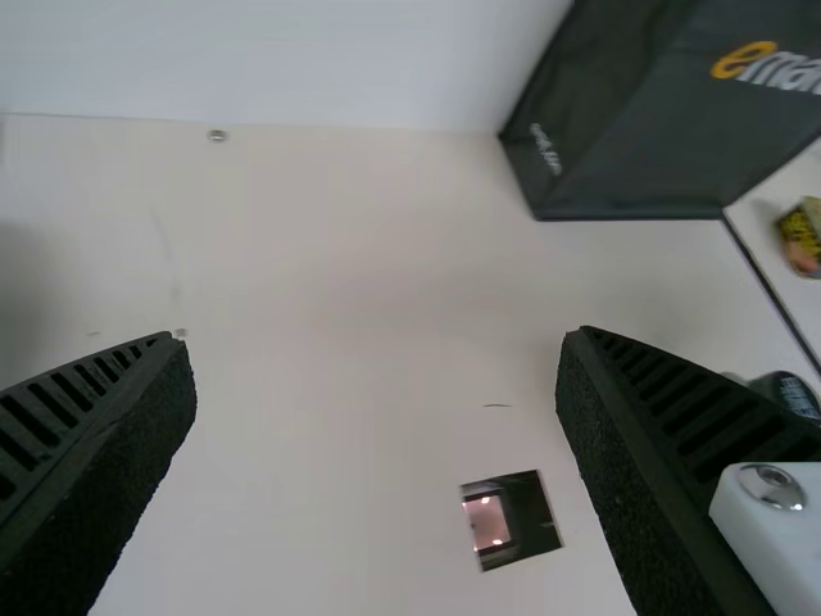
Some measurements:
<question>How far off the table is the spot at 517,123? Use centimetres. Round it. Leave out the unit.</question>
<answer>4</answer>
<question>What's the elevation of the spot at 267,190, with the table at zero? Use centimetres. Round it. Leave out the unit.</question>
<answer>0</answer>
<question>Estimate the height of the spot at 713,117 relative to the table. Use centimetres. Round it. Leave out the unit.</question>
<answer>15</answer>
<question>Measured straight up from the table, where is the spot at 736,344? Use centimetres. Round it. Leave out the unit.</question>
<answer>0</answer>
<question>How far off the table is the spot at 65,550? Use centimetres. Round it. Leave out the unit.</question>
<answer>28</answer>
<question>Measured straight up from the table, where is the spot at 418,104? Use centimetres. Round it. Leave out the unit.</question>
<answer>4</answer>
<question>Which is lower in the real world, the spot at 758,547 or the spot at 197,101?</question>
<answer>spot at 197,101</answer>
